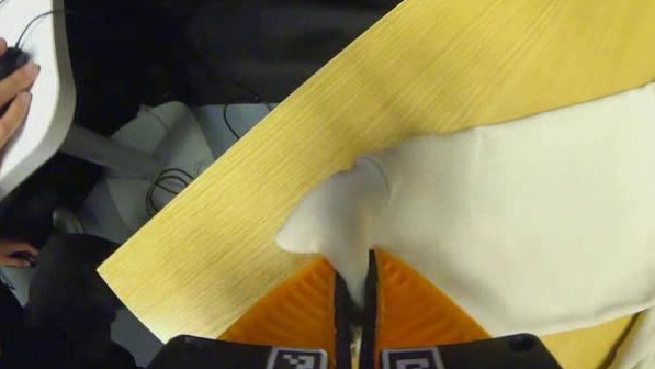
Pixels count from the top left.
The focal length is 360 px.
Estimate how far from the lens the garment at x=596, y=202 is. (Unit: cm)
17.8
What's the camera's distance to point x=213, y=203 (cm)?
20.9
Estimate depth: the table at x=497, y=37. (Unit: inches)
7.9
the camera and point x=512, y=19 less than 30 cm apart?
yes
